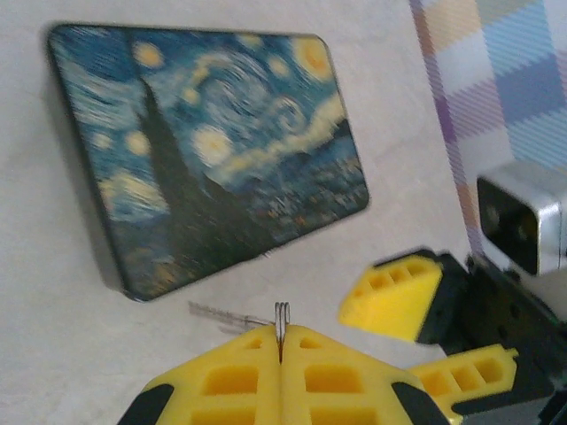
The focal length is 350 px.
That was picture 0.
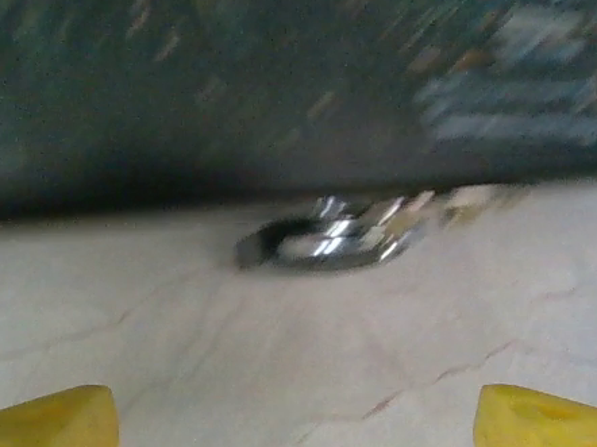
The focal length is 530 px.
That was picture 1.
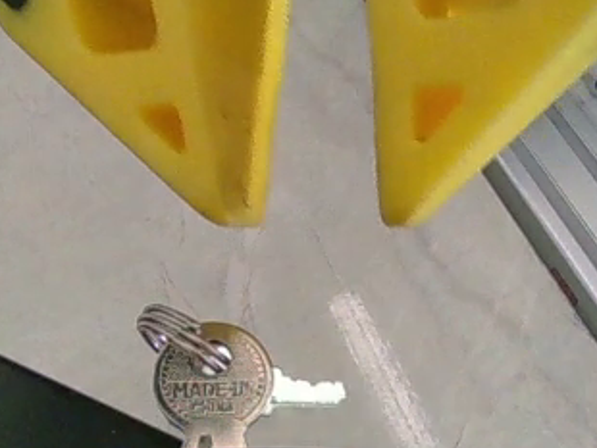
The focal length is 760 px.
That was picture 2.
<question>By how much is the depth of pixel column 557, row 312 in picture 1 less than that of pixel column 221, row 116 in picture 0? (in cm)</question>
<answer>9.8 centimeters</answer>
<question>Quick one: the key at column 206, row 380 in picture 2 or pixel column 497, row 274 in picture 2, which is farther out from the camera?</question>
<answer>pixel column 497, row 274 in picture 2</answer>
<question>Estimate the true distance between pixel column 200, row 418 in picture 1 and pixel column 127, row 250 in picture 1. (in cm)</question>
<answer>4.5 centimeters</answer>
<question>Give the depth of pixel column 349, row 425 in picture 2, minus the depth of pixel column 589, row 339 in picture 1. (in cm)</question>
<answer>12.5 centimeters</answer>
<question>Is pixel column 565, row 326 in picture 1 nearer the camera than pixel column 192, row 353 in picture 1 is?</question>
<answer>no</answer>
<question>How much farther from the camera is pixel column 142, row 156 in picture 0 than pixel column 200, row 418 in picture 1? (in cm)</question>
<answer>9.3 centimeters</answer>
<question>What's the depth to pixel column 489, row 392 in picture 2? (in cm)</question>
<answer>31.0 centimeters</answer>
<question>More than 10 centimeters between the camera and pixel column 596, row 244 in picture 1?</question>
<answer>yes</answer>
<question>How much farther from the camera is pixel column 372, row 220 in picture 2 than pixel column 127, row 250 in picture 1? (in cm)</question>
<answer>22.1 centimeters</answer>
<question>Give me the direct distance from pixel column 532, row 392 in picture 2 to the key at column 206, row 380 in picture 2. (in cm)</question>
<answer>24.3 centimeters</answer>
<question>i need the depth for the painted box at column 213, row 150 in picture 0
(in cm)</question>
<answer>25.6 centimeters</answer>
